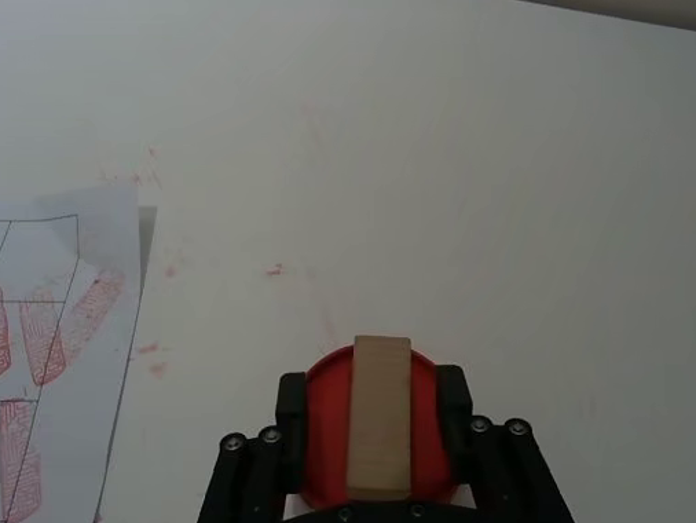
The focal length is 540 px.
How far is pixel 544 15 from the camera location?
33.3 cm

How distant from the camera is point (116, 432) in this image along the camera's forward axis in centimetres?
20.1

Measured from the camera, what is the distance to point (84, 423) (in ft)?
0.662

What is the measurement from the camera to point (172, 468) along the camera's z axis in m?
0.197

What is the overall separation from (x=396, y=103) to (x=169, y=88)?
11.9cm

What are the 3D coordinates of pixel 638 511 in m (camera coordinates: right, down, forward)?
(0.109, 0.094, 0.200)

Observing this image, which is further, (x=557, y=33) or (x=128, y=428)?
(x=557, y=33)

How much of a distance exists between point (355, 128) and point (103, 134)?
124mm

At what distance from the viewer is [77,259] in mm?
232

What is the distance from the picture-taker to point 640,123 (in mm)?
293

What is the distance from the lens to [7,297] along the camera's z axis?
0.730 feet

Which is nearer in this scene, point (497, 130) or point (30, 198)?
point (30, 198)

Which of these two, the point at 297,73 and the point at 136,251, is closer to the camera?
the point at 136,251

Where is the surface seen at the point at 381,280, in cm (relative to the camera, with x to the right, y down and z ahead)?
(1.5, 0.8, 23.8)

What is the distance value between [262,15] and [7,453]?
25.0 cm

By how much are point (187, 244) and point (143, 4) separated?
16.0cm

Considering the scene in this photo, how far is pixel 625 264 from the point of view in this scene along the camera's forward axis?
0.248 m
